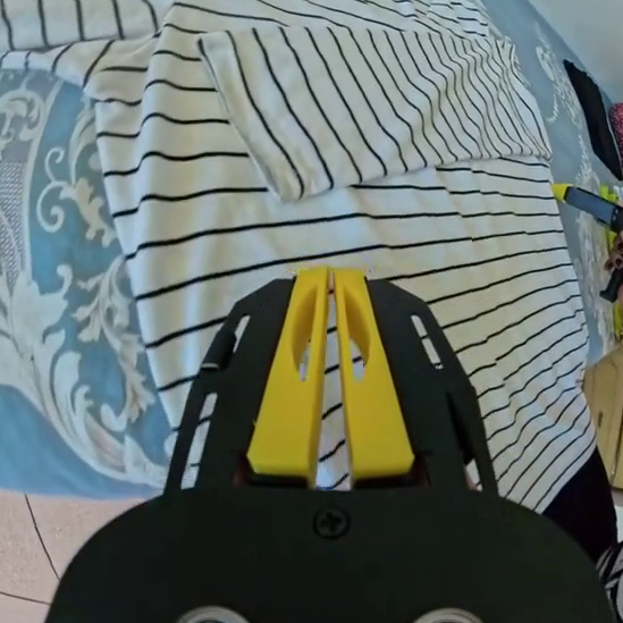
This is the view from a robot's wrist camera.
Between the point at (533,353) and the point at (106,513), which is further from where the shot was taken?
The point at (533,353)
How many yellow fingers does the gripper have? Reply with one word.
Two
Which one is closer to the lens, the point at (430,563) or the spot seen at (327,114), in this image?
The point at (430,563)
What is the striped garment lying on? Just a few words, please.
A blue patterned cloth
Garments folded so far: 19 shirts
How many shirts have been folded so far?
So far, 19 shirts have been folded.
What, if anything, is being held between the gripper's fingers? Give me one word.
Nothing
